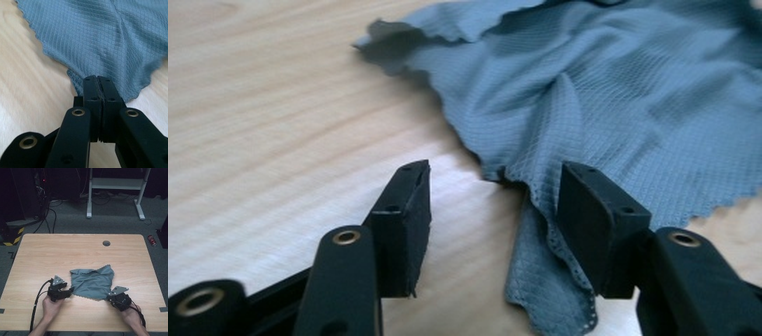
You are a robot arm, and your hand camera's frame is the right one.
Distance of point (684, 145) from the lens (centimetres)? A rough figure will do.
13
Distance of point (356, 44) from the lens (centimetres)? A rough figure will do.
15
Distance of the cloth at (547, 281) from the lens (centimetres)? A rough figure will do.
9
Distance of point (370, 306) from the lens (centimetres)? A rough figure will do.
5
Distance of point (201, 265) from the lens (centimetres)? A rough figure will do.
9
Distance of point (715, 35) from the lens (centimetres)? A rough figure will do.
18
